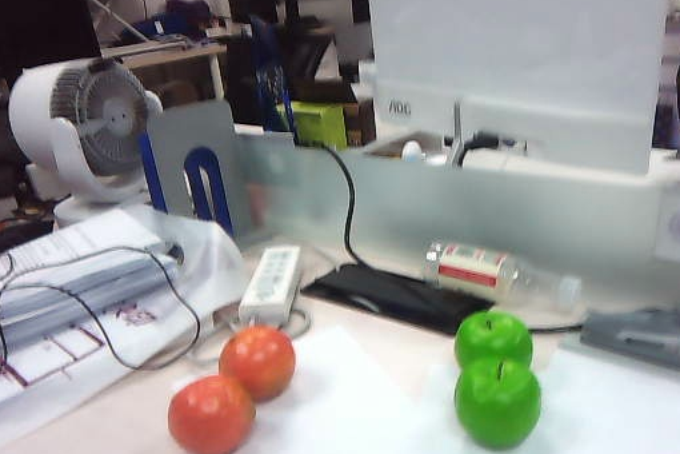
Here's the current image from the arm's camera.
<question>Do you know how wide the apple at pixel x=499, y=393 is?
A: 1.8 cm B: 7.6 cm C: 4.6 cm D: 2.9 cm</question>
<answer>B</answer>
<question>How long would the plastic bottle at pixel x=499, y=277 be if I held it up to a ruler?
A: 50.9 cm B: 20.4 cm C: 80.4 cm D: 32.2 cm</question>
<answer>B</answer>
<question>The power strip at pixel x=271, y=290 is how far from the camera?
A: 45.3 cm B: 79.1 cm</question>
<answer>B</answer>
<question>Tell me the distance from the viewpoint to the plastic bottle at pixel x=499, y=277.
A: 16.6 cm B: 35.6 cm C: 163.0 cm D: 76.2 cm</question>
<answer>D</answer>
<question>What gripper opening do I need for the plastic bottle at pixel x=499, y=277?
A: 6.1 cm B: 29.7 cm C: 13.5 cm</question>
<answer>A</answer>
